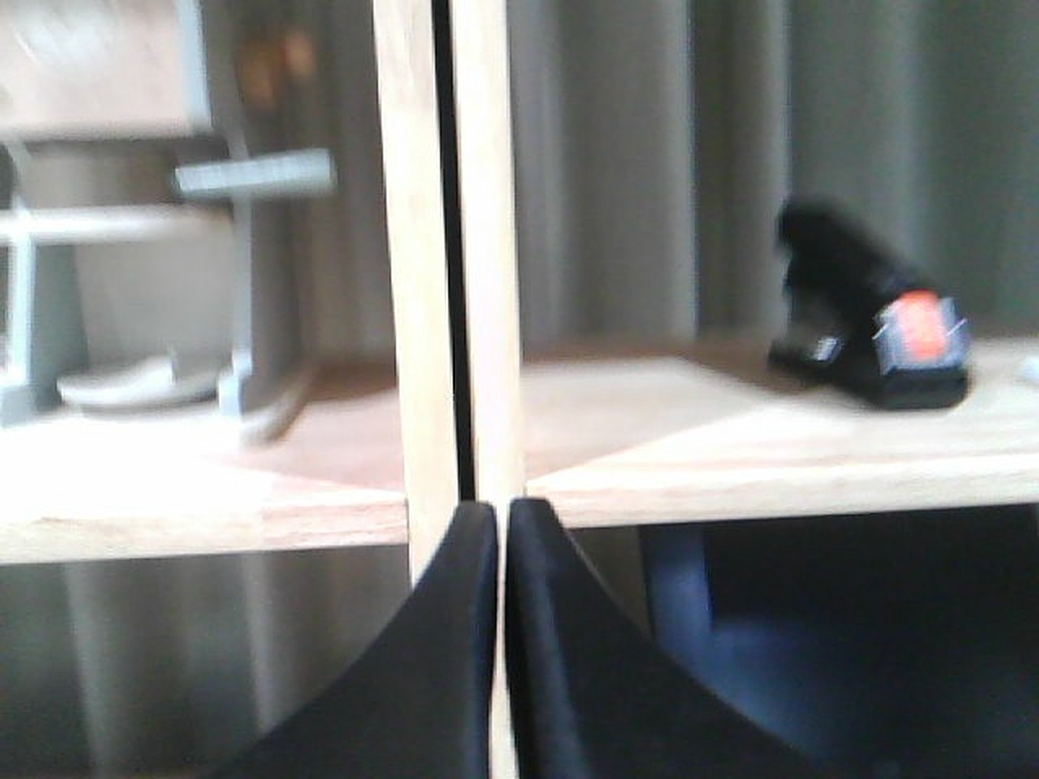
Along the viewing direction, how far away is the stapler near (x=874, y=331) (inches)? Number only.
14.0
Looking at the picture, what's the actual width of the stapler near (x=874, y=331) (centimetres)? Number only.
6.7
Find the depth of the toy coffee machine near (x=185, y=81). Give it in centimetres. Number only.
35.2
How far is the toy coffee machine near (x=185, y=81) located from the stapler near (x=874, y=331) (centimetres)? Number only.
32.3
